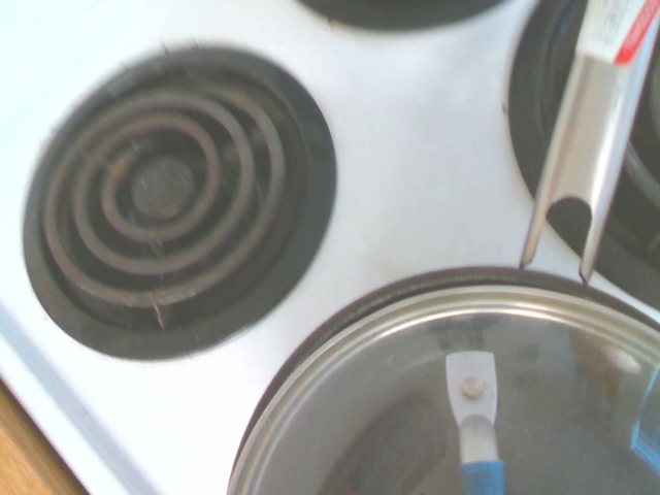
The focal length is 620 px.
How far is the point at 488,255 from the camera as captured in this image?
30.1cm

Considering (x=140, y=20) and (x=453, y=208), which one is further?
(x=140, y=20)

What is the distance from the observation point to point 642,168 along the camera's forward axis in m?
0.296

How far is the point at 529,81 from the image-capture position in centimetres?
31.5

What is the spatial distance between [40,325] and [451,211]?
0.222 metres

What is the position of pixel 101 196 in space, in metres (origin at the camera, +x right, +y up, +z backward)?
(-0.126, 0.025, -0.347)

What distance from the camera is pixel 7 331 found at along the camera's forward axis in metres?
0.334

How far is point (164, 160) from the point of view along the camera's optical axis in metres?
0.347

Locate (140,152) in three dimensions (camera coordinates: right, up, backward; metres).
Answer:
(-0.106, 0.050, -0.351)

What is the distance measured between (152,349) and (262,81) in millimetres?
156

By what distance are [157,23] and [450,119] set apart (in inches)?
7.48

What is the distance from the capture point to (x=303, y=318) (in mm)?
307

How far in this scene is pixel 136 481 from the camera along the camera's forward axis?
0.295 m

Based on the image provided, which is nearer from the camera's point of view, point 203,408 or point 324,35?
point 203,408

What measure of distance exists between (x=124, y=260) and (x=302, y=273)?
9.5cm

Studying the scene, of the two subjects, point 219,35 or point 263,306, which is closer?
point 263,306

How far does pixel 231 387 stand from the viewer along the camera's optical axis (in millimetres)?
302

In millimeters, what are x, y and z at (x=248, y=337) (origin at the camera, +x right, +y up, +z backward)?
(-41, -47, -309)

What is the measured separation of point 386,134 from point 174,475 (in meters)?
0.199

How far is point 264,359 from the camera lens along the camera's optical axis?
304 millimetres

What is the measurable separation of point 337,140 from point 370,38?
6.5cm
